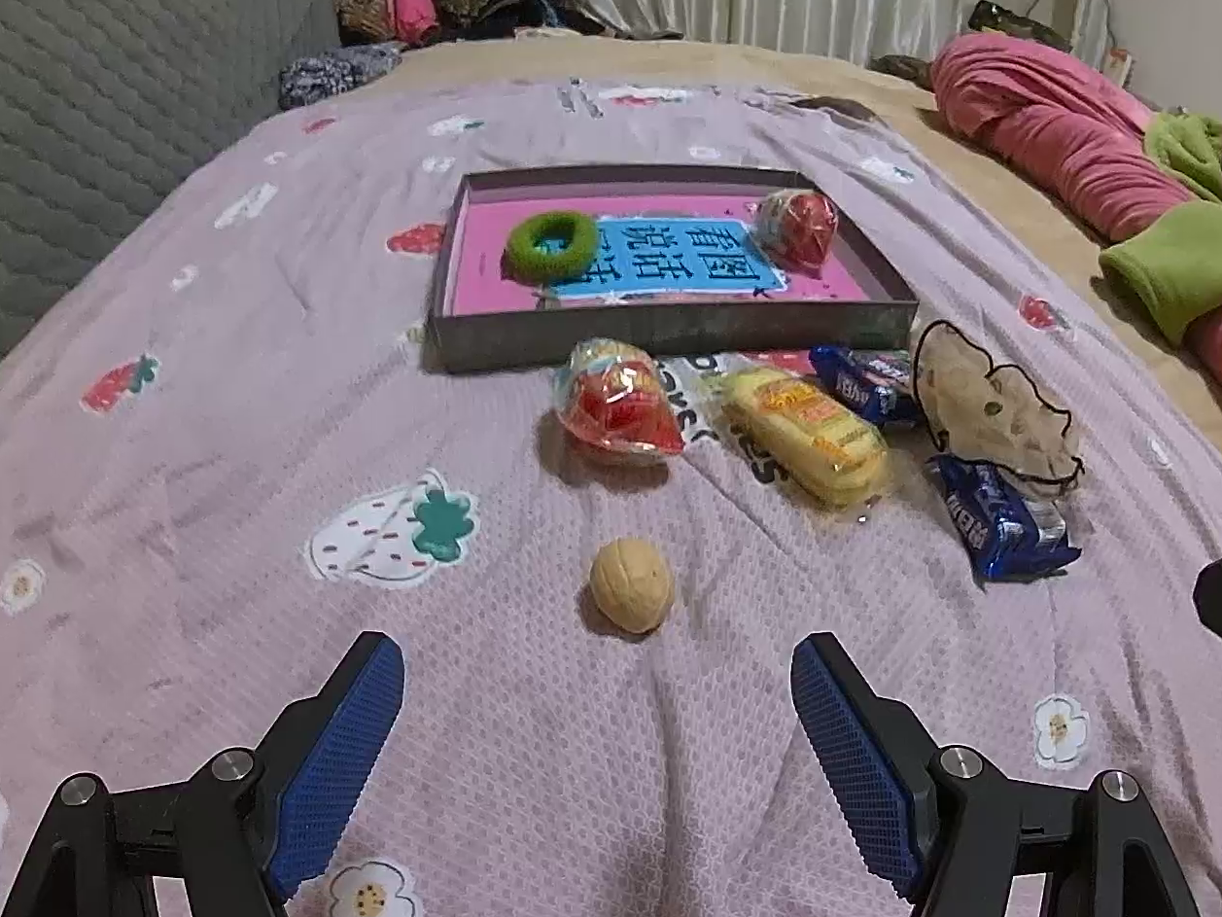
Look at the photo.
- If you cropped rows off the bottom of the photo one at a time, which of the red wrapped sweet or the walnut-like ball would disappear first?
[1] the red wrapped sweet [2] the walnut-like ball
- 2
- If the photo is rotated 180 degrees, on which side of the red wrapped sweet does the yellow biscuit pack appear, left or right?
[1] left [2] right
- 1
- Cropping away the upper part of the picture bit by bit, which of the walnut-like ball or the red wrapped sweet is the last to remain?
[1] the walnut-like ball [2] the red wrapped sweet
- 1
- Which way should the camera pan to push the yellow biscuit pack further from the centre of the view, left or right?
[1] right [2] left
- 2
